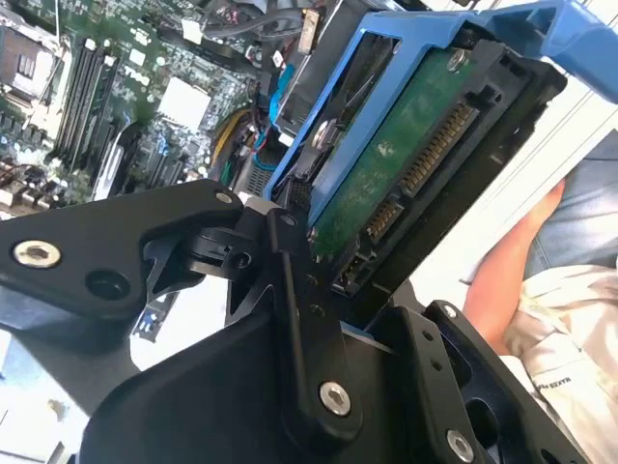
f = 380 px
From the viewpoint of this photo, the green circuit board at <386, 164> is 0.106 meters away.
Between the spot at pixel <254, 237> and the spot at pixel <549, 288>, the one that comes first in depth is the spot at pixel <254, 237>.
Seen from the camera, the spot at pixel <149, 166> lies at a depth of 0.449 meters.
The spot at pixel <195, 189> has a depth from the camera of 0.104 meters.
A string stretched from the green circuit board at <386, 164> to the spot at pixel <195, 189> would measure 0.053 meters.
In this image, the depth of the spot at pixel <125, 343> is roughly 0.068 meters.
